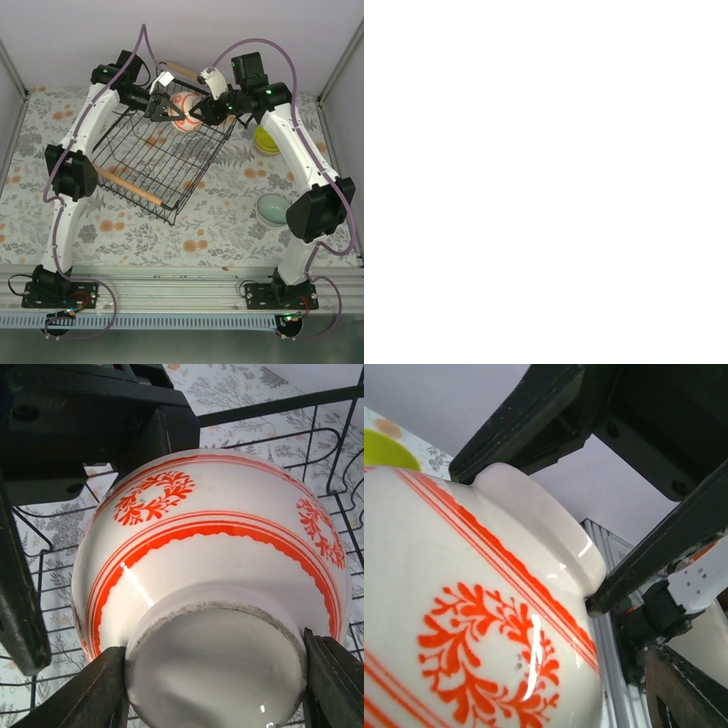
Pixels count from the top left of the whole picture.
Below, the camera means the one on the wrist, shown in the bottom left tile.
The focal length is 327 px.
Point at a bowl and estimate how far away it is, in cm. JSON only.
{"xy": [215, 538], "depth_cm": 9.1}
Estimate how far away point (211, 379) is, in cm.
54.4
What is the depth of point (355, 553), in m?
0.39
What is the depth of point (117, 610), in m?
0.09
